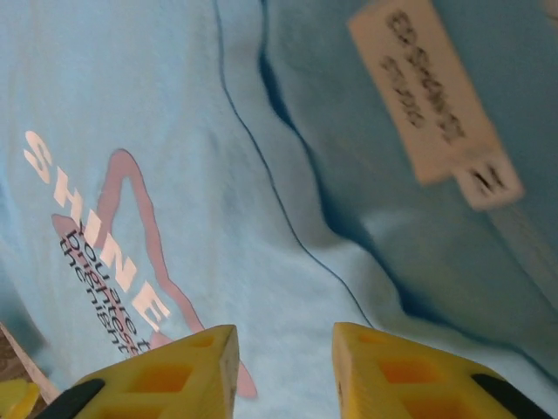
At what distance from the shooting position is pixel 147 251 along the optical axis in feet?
0.581

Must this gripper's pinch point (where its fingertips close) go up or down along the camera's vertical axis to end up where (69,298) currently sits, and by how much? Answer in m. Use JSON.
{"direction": "down", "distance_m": 0.041}

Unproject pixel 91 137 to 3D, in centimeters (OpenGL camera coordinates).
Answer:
(-9.5, 3.6, -16.8)

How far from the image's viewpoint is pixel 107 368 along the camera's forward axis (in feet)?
0.222

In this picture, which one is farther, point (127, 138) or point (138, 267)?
point (138, 267)

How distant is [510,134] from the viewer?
70 mm

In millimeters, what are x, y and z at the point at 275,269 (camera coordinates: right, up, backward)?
(-2, -22, -125)

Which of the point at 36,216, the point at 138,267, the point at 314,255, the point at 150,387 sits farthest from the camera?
the point at 36,216

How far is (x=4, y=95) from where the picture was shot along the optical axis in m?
0.213

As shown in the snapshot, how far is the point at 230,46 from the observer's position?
10.2cm

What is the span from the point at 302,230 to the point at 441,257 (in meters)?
0.042

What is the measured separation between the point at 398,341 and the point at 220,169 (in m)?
0.081

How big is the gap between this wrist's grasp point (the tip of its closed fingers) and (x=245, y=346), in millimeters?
70

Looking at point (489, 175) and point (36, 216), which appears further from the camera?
point (36, 216)

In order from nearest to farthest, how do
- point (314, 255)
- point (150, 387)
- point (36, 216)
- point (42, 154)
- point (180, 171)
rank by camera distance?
point (150, 387), point (314, 255), point (180, 171), point (42, 154), point (36, 216)

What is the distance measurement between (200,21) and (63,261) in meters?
0.236

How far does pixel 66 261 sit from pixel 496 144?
11.21 inches

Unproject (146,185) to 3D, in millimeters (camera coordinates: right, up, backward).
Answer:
(-61, 11, -155)

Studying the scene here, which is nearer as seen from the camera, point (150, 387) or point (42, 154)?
point (150, 387)

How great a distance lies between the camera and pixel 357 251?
0.102 meters

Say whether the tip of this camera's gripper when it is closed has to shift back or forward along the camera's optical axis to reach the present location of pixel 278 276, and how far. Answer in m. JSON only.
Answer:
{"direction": "forward", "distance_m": 0.032}

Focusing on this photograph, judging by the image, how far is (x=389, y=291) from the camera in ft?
0.330

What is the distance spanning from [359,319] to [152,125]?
0.108 metres

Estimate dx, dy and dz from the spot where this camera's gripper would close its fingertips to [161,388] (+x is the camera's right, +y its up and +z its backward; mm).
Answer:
(-26, -1, 24)

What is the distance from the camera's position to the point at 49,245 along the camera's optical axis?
268mm

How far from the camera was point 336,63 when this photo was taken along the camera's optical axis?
0.085m

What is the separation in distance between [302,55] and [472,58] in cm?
4.1
